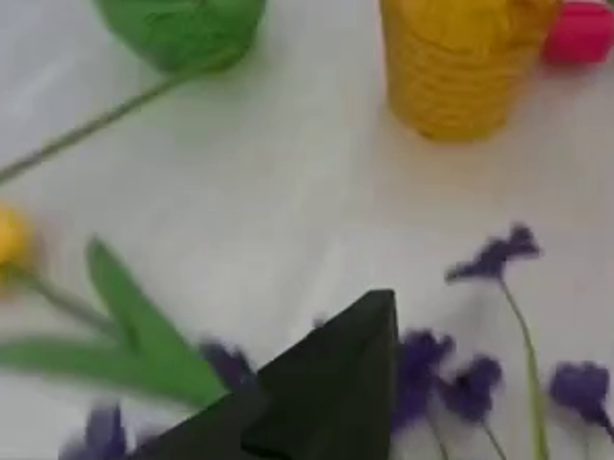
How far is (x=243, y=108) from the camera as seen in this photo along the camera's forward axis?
32.6 centimetres

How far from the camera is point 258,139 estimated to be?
31.9 cm

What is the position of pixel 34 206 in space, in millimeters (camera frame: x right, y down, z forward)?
(-111, -10, 310)

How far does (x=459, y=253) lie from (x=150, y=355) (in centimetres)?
12.9

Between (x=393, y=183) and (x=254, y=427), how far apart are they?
0.802ft

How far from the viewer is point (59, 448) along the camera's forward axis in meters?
0.267

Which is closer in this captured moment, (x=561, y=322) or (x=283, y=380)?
(x=283, y=380)

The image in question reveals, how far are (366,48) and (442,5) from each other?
97 mm

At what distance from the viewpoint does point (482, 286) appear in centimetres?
28.0

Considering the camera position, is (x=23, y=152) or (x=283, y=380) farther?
(x=23, y=152)

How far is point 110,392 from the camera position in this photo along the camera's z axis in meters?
0.274

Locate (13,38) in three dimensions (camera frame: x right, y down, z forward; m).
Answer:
(-0.136, -0.092, 0.350)

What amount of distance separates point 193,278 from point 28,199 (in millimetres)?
80

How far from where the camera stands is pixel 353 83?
330 mm

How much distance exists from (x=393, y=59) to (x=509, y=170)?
7.5cm

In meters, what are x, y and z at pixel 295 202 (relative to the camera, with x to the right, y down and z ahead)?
(-0.004, -0.012, 0.304)

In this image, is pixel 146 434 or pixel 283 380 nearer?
pixel 283 380

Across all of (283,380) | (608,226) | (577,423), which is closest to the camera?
(283,380)

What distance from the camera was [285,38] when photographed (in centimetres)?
34.4

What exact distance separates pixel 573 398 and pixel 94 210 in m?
0.214

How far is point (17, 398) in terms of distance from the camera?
0.905 ft

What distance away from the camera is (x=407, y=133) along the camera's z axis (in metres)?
0.315

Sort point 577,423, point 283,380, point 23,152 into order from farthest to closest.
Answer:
point 23,152 > point 577,423 > point 283,380
